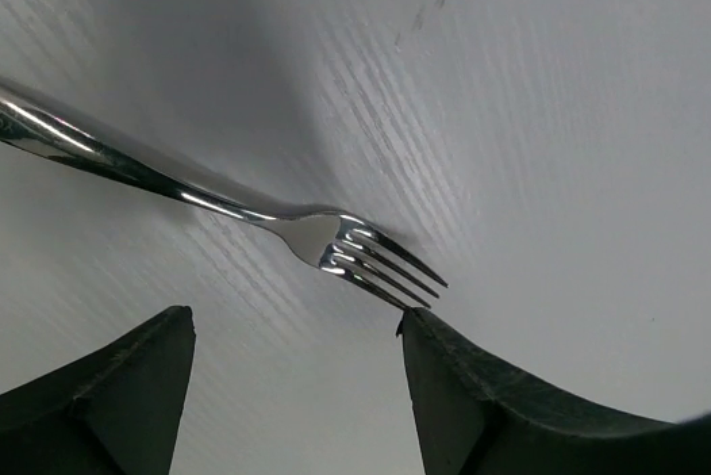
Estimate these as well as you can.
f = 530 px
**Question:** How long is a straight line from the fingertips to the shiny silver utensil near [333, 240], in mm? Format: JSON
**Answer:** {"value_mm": 39}

